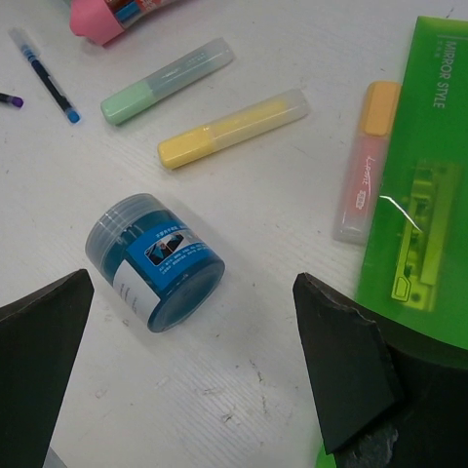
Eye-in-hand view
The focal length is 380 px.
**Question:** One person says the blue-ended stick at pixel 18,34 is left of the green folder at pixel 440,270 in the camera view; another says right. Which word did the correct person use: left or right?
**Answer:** left

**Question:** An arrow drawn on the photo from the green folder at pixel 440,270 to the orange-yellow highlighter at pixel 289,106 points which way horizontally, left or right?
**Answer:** left

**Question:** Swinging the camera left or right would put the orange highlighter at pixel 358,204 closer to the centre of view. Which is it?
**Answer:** right

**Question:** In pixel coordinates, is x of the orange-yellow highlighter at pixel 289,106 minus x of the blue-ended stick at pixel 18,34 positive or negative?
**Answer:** positive

